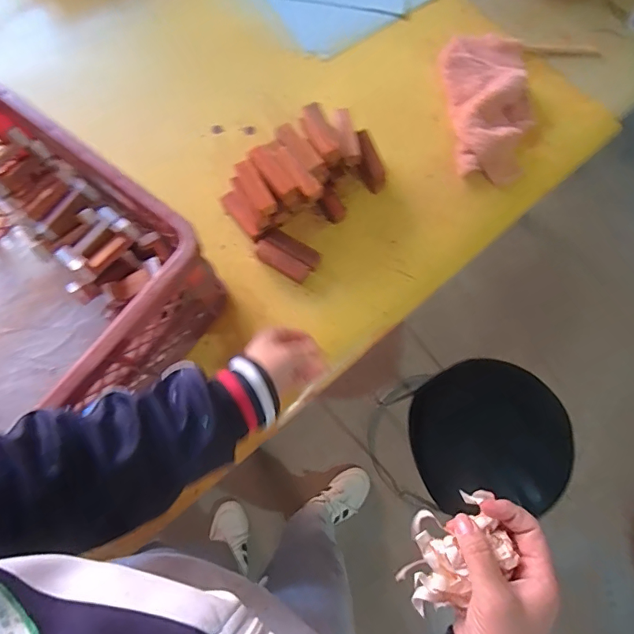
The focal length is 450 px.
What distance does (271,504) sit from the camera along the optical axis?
1.159 metres

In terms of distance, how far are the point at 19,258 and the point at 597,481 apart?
1355mm

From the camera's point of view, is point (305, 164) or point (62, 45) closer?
point (305, 164)

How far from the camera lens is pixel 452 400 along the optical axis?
836 mm

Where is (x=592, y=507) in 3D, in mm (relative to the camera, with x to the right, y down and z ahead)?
(704, 487, 1149)

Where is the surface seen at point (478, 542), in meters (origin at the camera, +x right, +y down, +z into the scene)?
(0.108, 0.151, 0.301)

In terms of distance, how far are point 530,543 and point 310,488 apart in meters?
0.928

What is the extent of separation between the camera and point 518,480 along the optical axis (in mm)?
789

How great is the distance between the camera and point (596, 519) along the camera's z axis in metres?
1.137

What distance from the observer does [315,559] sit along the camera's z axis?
71.1 cm

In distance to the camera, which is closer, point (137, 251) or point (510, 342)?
point (137, 251)

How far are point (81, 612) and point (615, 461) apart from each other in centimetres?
134.7

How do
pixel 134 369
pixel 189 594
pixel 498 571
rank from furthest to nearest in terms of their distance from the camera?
1. pixel 134 369
2. pixel 498 571
3. pixel 189 594

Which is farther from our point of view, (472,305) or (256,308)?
(472,305)

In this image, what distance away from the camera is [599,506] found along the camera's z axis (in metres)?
1.145

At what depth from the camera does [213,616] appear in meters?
0.229

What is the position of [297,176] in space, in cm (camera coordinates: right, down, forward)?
(-2.4, -17.5, 55.9)

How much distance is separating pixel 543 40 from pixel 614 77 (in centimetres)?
12.5

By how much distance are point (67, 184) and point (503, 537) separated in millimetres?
562

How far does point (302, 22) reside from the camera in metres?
0.726

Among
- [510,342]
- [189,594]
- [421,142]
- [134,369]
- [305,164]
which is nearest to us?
[189,594]

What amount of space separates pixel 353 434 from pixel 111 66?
97.6 centimetres

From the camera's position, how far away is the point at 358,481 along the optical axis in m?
1.147
